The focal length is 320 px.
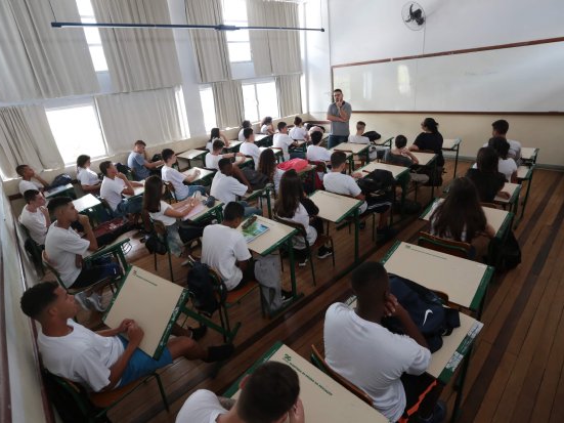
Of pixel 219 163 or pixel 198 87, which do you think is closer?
pixel 219 163

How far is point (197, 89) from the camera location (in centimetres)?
708

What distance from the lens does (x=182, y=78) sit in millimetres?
6802

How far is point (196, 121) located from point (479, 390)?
6.85m

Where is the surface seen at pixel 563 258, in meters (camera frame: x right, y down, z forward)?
(2.94, 0.49, 3.37)

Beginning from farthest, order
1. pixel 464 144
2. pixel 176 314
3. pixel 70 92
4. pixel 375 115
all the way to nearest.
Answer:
pixel 375 115 → pixel 464 144 → pixel 70 92 → pixel 176 314

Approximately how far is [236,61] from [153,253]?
5.58m

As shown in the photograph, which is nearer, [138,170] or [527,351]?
[527,351]

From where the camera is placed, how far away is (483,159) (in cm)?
307

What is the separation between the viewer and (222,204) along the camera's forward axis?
3705mm

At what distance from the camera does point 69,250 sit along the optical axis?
2.67 meters

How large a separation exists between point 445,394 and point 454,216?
1.23 metres

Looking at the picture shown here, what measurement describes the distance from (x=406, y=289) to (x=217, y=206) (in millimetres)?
2416

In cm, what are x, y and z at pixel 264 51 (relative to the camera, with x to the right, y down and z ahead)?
(-45, -407, 809)

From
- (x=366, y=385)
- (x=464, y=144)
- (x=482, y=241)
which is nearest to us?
(x=366, y=385)

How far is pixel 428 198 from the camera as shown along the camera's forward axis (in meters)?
5.09

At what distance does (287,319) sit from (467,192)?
1.82 m

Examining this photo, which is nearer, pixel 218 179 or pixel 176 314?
pixel 176 314

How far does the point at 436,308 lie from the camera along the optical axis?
63.5 inches

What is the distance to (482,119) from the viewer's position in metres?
6.31

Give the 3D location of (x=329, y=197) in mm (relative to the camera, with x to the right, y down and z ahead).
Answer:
(513, -157, 3492)

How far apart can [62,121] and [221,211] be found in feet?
13.7

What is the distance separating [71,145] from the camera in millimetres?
5878
